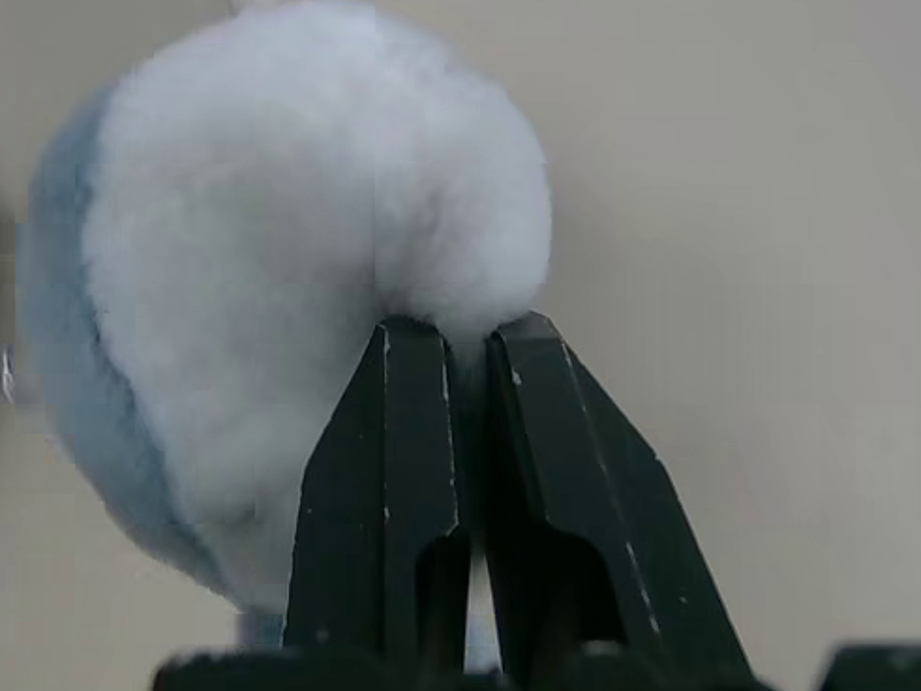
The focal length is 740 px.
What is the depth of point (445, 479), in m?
0.064
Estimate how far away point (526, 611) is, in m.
0.067
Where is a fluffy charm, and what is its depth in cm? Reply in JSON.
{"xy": [302, 177], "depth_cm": 8.8}
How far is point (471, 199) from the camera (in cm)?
8.7
